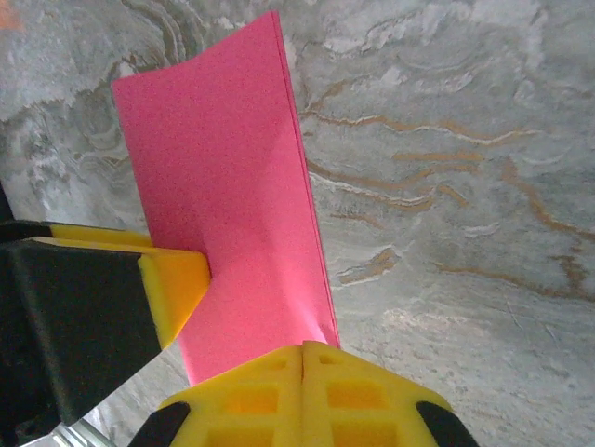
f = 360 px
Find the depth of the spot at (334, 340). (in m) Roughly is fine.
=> The depth is 0.13m.
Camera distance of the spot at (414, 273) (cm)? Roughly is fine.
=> 10cm or so.
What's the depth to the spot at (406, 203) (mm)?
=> 101mm or so.
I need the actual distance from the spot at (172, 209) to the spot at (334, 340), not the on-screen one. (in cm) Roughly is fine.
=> Straight line: 9cm.
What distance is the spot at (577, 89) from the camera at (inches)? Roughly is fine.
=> It's about 3in away.
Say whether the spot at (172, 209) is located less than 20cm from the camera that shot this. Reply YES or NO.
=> YES
